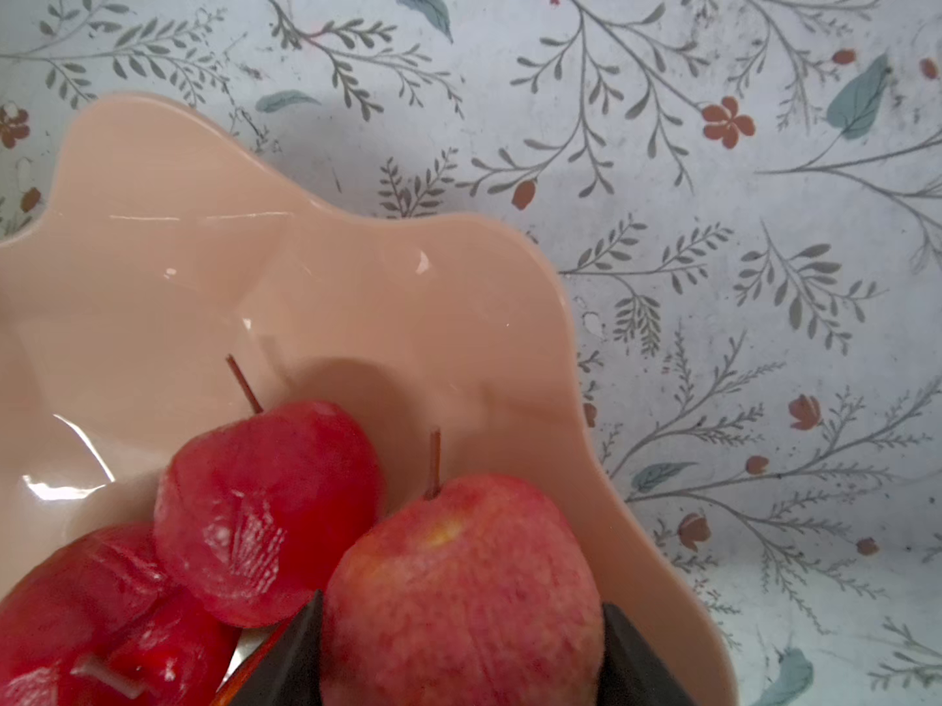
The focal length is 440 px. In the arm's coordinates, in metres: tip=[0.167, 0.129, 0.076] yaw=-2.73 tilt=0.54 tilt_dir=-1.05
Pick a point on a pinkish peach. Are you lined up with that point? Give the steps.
Pinkish peach: pixel (450, 553)
Going straight down, the gripper lands at: (465, 632)
Gap right in the image ≈ -0.001 m
Gap up in the image ≈ 0.019 m
Image right, in the arm's axes = (cos(yaw), sin(yaw)) = (cos(-2.73), sin(-2.73)) = (-0.916, -0.400)
Image up, in the arm's axes = (-sin(yaw), cos(yaw)) = (0.400, -0.916)
Move = gap right × image right + gap up × image up = -0.001 × (-0.916, -0.400) + 0.019 × (0.400, -0.916) = (0.009, -0.017) m
Target = tip + move = (0.167, 0.129) + (0.009, -0.017) = (0.176, 0.112) m
Length of the move = √(0.009² + (-0.017)²) = 0.019 m
Lined up (within 0.02 m)? 0.019 < 0.02, so yes
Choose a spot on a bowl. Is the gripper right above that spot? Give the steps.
Bowl: pixel (147, 304)
Going straight down, the gripper lands at: (465, 632)
Gap right in the image ≈ -0.099 m
Gap up in the image ≈ 0.076 m
Image right, in the arm's axes = (cos(yaw), sin(yaw)) = (cos(-2.73), sin(-2.73)) = (-0.916, -0.400)
Image up, in the arm's axes = (-sin(yaw), cos(yaw)) = (0.400, -0.916)
Move = gap right × image right + gap up × image up = -0.099 × (-0.916, -0.400) + 0.076 × (0.400, -0.916) = (0.121, -0.030) m
Target = tip + move = (0.167, 0.129) + (0.121, -0.030) = (0.288, 0.099) m
Length of the move = √(0.121² + (-0.030)²) = 0.125 m
Lined up (within 0.02 m)? 0.125 ≥ 0.02, so no
